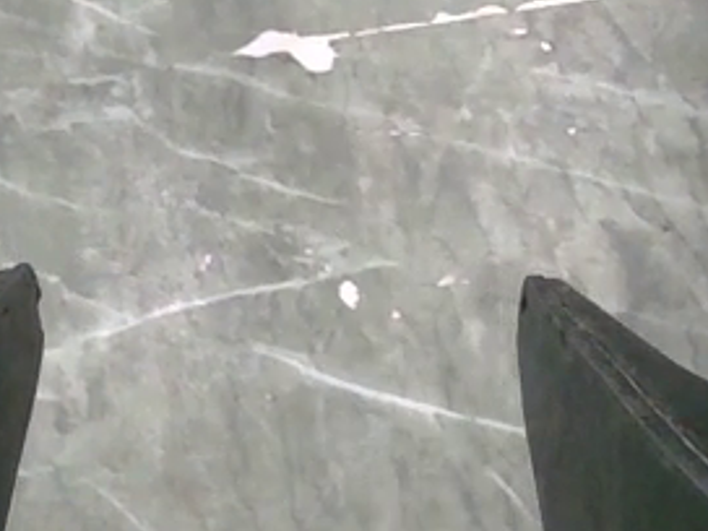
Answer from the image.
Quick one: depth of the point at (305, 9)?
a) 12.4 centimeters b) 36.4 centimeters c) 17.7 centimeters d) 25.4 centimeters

b)

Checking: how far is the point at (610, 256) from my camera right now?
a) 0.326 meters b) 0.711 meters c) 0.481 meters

a)

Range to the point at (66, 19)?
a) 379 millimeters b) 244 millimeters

a)

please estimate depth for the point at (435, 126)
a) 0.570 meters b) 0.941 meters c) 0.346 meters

c)

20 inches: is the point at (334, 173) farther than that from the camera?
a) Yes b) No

b)

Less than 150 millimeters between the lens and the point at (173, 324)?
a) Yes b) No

b)

